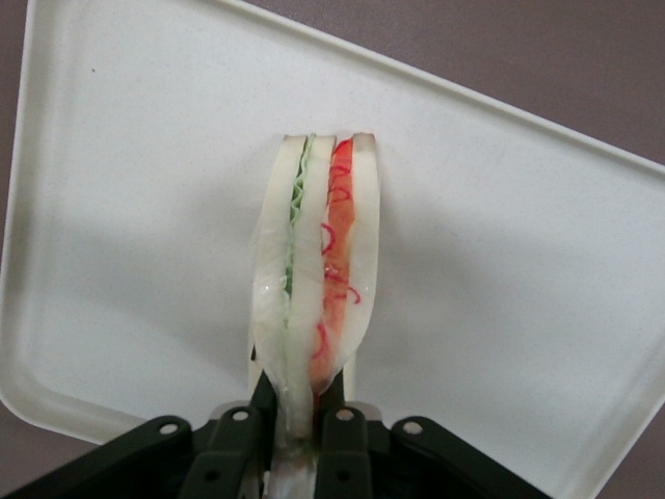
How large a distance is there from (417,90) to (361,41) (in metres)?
0.036

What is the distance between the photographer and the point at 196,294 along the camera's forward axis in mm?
233

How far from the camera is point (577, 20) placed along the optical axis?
0.612 ft

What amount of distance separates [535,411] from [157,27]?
0.299 metres

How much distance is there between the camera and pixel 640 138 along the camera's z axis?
20.1cm

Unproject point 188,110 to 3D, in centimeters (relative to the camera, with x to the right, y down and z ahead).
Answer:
(-7.4, -7.3, 20.3)

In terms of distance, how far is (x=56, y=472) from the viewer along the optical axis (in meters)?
0.094

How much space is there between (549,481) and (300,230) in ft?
0.809

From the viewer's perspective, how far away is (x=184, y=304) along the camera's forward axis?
23.4 centimetres

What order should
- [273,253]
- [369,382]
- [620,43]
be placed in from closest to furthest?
[273,253], [620,43], [369,382]

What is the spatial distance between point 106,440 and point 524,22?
336mm

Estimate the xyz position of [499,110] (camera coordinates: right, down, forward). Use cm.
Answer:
(8.1, -7.1, 19.8)

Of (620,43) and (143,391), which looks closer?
(620,43)

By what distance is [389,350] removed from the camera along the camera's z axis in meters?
0.239

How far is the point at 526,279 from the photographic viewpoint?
0.223m

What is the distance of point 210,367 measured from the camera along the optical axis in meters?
0.246

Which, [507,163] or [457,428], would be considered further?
[457,428]
